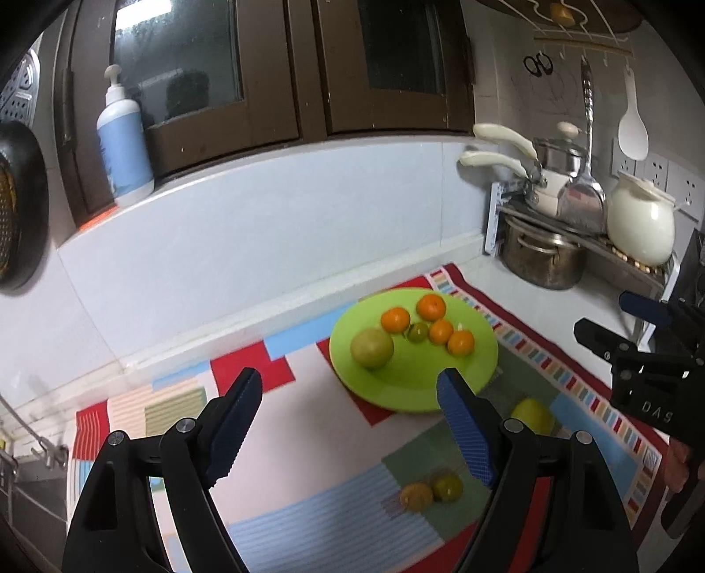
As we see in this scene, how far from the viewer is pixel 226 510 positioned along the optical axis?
0.19m

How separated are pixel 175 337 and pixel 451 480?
37.7cm

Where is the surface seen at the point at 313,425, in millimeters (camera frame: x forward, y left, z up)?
(272, 39, -137)

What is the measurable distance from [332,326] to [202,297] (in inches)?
7.45

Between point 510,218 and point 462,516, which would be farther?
point 510,218

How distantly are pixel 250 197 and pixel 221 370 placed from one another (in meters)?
0.23

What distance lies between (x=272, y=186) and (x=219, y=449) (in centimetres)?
30.1

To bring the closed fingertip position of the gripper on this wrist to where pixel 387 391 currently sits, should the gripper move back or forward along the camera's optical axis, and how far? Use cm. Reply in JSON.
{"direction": "forward", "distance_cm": 15.5}

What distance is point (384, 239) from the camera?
422mm

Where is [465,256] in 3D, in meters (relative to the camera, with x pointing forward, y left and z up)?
(0.518, -0.238, 0.088)

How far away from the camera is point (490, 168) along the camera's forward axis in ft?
1.50

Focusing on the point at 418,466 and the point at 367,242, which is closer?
the point at 418,466

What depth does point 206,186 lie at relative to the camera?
0.852 feet

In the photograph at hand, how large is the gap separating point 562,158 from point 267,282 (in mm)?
537

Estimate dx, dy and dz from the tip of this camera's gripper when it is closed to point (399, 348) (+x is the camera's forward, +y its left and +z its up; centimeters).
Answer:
(21.7, -6.6, -3.0)

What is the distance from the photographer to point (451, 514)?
0.17 meters

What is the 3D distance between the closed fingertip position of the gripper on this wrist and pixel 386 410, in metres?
0.18

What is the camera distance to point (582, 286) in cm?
41.6

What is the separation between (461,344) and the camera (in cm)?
31.0

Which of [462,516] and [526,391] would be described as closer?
[462,516]

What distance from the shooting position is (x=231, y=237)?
0.31m

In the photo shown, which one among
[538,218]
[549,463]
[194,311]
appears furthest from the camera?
[538,218]

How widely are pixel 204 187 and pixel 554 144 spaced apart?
54.8cm

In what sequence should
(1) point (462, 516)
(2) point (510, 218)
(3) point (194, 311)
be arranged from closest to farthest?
(1) point (462, 516) → (3) point (194, 311) → (2) point (510, 218)

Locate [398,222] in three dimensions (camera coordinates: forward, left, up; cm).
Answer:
(41.9, -7.9, 12.4)

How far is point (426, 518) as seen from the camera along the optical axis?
0.17 metres

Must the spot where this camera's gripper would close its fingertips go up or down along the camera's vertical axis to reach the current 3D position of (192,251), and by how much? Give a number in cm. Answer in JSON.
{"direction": "up", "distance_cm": 9.4}
